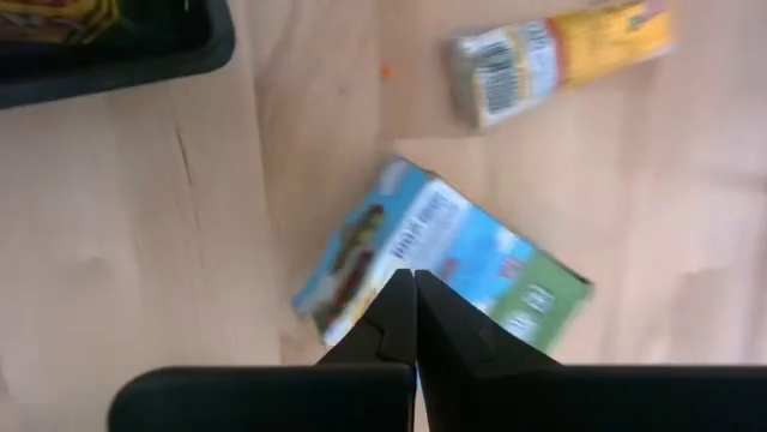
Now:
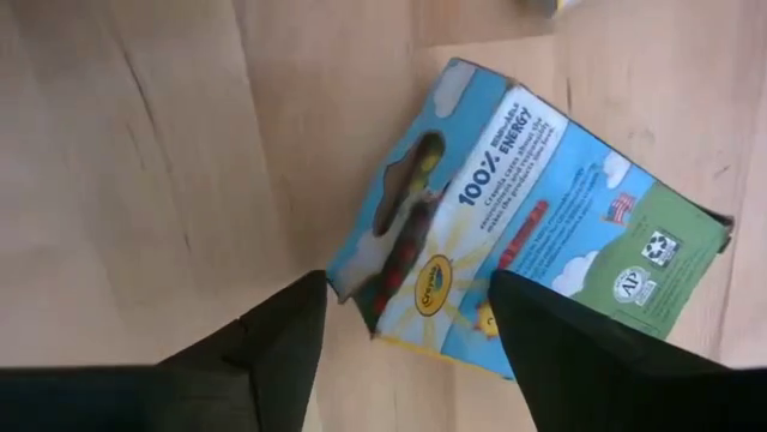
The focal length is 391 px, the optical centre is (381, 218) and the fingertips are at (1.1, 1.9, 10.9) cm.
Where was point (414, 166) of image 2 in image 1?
[363, 225]
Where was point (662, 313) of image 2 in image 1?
[540, 346]
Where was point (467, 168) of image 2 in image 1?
[398, 233]
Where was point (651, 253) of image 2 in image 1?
[532, 302]
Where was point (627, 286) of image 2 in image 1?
[514, 324]
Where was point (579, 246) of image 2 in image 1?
[479, 292]
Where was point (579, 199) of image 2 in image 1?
[479, 259]
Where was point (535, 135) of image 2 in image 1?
[447, 212]
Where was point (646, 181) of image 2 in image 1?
[529, 250]
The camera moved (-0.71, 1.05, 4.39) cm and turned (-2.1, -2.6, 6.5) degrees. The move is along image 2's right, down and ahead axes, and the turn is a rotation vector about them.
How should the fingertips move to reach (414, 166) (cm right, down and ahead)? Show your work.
Same point in image 1: (363, 225)
Lens distortion: small
With the camera's turn undone = (363, 225) rotated by (2.1, 2.6, -6.5) degrees = (381, 212)
Shift in y = 212 - 166 = 46 px
Pixels from centre = 212 - 218 = -6 px
Depth = (focal length * move down - pixels from centre * move ahead) / shift = (391 * 1.05 - (-6) * 4.39) / 46 = (410.55 - (-26.34)) / 46 = 436.89 / 46 = 9.5 cm
Right of the camera = (x - centre x) * depth / focal length = (414 - 381) * 9.5 / 391 = 0.8 cm
Down from the camera = (y - centre y) * depth / focal length = (166 - 218) * 9.5 / 391 = -1.3 cm
Offset = (right, down, depth) - fingertips = (0.8, -1.3, 9.5) - (1.1, 1.9, 10.9) = (-0.3, -3.2, -1.4) cm
Is that point where the fingertips would close? no
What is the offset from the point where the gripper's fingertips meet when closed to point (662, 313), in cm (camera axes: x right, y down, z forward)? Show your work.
Same point in image 1: (540, 346)
Lens distortion: small
With the camera's turn undone = (540, 346) rotated by (2.1, 2.6, -6.5) degrees = (572, 313)
Shift in x = 572 - 662 = -90 px
Pixels from centre = 572 - 381 = 191 px
Depth = (focal length * move right - pixels from centre * move ahead) / shift = (391 * (-0.71) - 191 * 4.39) / (-90) = (-277.61 - 838.49) / (-90) = -1116.1 / (-90) = 12.4 cm
Right of the camera = (x - centre x) * depth / focal length = (662 - 381) * 12.4 / 391 = 8.9 cm
Down from the camera = (y - centre y) * depth / focal length = (313 - 218) * 12.4 / 391 = 3.0 cm
Offset = (right, down, depth) - fingertips = (8.9, 3.0, 12.4) - (1.1, 1.9, 10.9) = (7.8, 1.1, 1.5) cm
Is that point where the fingertips would close? no
